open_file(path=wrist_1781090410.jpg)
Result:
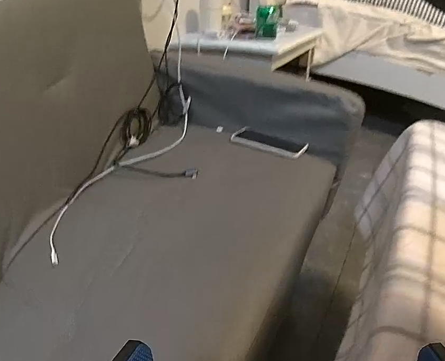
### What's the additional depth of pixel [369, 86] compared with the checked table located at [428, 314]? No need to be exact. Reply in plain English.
That's about 119 centimetres.

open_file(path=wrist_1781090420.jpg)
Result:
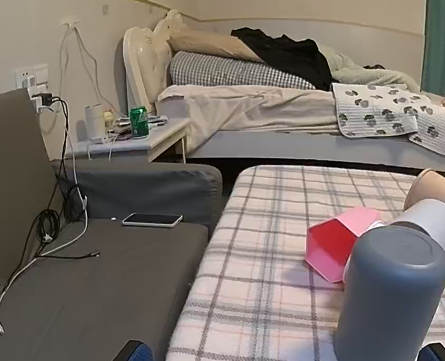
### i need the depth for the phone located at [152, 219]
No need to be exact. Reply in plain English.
Looks like 89 centimetres.

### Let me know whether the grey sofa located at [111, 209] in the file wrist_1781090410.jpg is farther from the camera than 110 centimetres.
No.

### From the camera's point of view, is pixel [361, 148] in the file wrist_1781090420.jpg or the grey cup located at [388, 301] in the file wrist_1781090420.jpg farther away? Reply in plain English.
Pixel [361, 148] in the file wrist_1781090420.jpg.

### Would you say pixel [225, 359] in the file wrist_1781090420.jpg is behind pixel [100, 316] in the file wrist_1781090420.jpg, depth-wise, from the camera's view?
No.

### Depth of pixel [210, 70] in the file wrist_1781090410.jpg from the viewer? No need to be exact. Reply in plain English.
Approximately 76 centimetres.

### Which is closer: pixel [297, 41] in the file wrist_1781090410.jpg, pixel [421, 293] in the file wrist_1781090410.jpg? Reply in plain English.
It's pixel [421, 293] in the file wrist_1781090410.jpg.

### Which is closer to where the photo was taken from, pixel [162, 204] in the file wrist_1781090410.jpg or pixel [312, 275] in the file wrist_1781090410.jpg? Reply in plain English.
Looks like pixel [162, 204] in the file wrist_1781090410.jpg.

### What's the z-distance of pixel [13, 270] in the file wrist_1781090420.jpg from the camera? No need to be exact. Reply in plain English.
I'd estimate 68 centimetres.

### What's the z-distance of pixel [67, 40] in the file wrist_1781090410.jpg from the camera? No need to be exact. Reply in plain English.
Maybe 56 centimetres.

